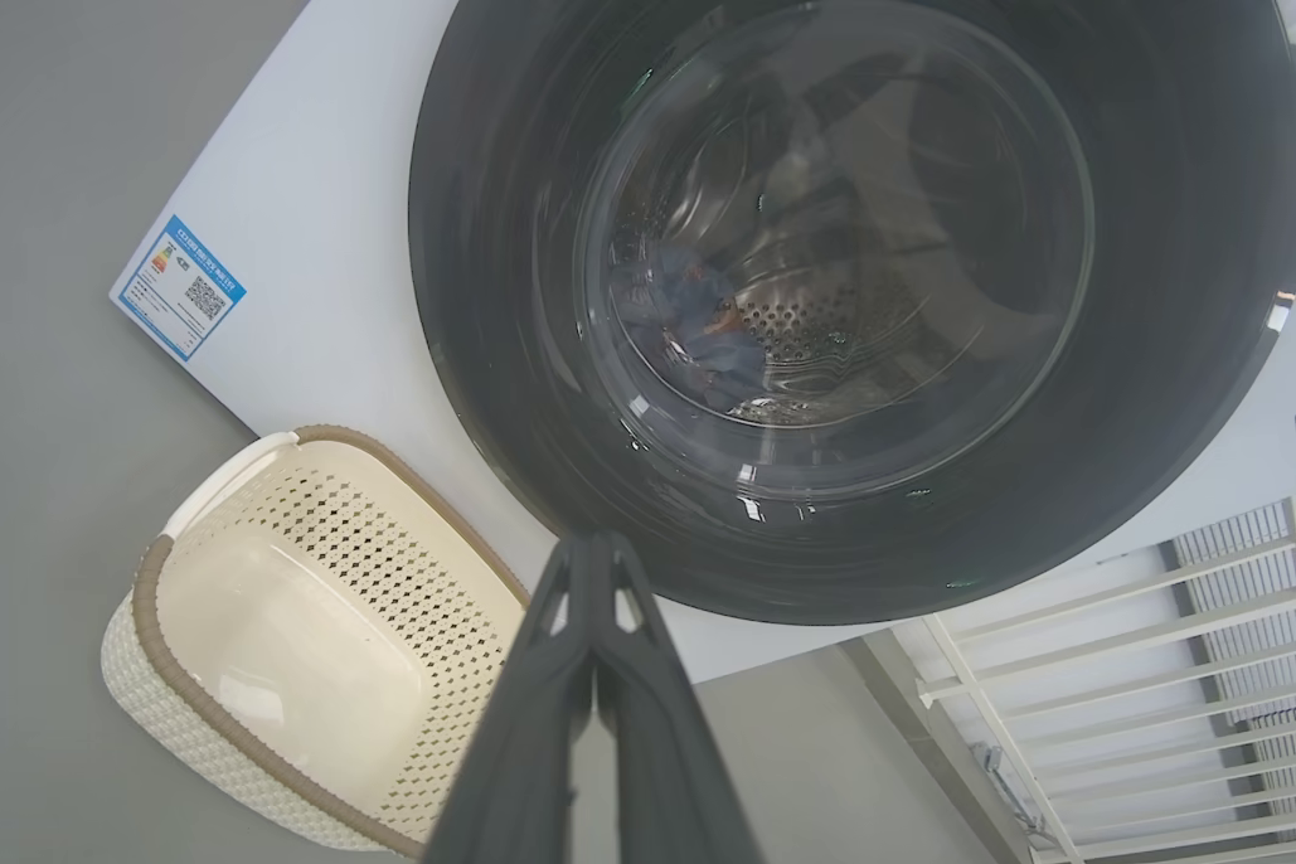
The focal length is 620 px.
How wide is the blue label sticker at pixel (183, 294) where the fingers would close on it? -> roughly 6.8 centimetres
Need depth of the blue label sticker at pixel (183, 294) from the camera. -> roughly 45.1 centimetres
